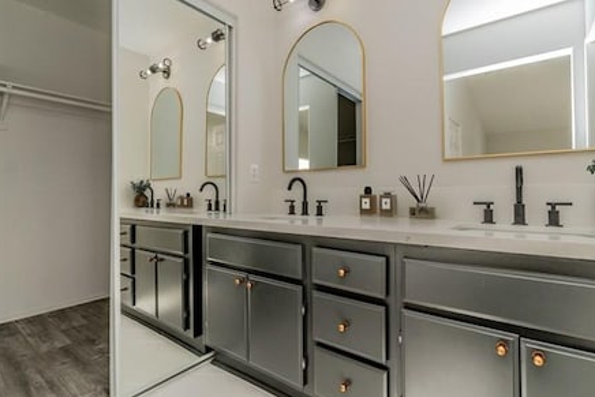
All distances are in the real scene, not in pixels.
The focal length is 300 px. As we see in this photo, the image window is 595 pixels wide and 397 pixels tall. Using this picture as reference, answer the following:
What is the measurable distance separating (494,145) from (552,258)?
82cm

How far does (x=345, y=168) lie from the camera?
205cm

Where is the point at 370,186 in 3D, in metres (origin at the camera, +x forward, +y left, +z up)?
(1.94, -0.48, 0.09)

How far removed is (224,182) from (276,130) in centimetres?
59

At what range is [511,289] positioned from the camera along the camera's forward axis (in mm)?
915

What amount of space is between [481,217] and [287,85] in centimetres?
168

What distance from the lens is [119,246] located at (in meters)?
1.72

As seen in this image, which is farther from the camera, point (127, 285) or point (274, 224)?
point (127, 285)

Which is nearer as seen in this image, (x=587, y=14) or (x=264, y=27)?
(x=587, y=14)

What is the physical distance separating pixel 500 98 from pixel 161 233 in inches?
82.3

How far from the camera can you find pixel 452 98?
1.60m

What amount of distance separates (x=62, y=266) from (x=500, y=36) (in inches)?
152

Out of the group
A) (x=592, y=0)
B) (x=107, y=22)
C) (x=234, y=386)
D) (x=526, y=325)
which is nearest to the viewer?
(x=526, y=325)

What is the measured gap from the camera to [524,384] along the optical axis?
0.91 m

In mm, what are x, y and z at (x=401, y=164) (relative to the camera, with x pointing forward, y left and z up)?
(1801, -647, 218)

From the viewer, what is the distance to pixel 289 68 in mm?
2372

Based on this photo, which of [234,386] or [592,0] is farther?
[234,386]

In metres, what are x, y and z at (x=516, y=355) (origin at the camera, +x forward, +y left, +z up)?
(0.92, -0.68, -0.48)

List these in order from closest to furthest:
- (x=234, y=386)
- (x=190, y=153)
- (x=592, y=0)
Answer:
(x=592, y=0), (x=234, y=386), (x=190, y=153)

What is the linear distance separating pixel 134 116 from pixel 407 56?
5.33 ft

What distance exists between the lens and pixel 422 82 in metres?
1.70

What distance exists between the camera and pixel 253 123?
7.86 ft

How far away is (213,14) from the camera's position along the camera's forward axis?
2.12 m
